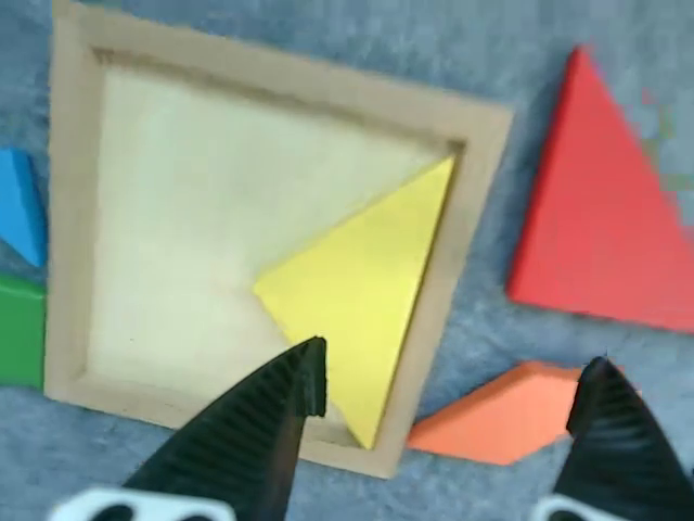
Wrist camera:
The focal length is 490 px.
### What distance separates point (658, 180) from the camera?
0.130 m

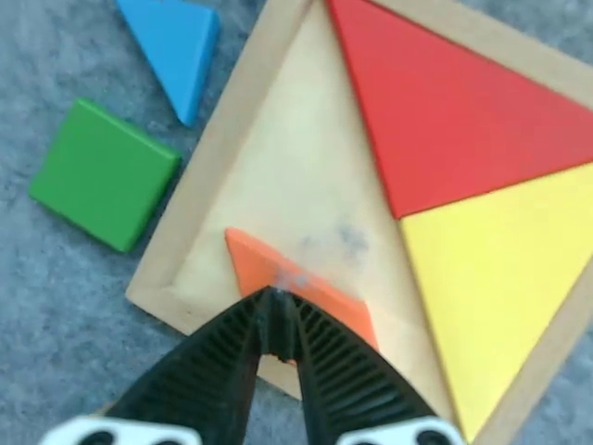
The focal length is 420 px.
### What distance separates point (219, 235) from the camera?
0.128 m

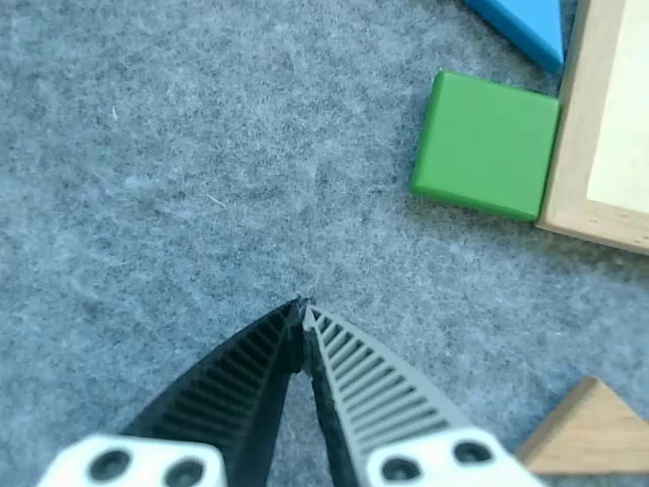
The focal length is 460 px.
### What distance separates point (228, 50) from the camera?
0.138 m

